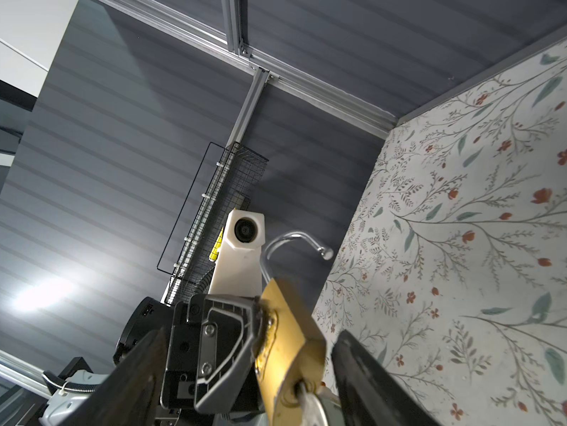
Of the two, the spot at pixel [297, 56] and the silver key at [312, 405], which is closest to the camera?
silver key at [312, 405]
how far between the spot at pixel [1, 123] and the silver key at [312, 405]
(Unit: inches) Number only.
116.4
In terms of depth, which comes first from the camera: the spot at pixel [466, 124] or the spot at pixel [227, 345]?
spot at pixel [227, 345]
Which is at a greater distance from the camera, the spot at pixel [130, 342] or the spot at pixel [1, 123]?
spot at pixel [1, 123]
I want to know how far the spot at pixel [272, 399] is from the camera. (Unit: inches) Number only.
3.6
